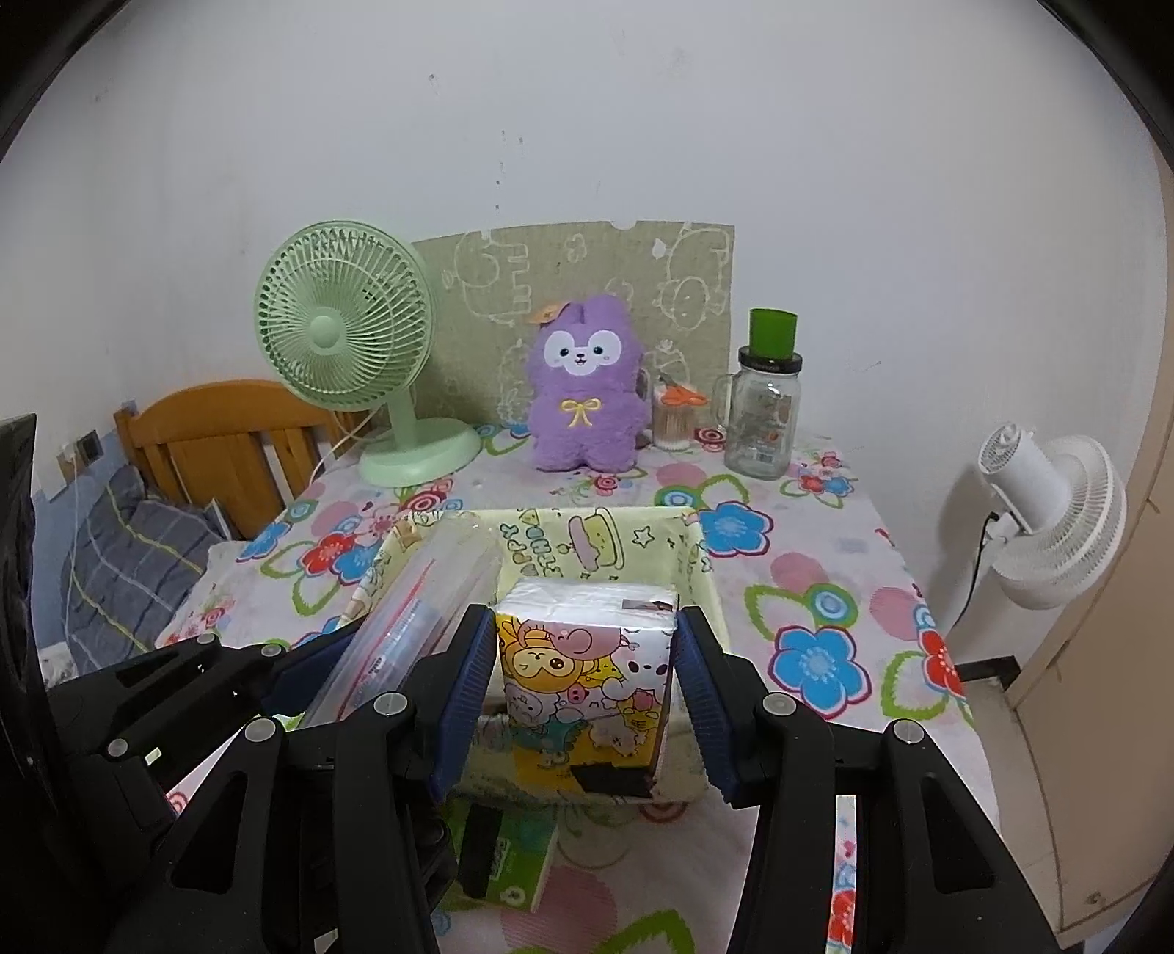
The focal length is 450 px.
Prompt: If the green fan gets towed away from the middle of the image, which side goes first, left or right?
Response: Left.

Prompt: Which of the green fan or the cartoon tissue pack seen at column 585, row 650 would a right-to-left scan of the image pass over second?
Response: The green fan.

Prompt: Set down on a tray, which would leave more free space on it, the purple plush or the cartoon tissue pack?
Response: The cartoon tissue pack.

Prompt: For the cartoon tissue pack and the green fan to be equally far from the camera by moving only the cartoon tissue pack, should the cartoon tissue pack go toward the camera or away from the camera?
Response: Away from the camera.

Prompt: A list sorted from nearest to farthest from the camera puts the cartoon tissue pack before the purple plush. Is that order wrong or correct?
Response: Correct.

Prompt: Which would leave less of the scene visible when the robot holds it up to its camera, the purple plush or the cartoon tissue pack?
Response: The purple plush.

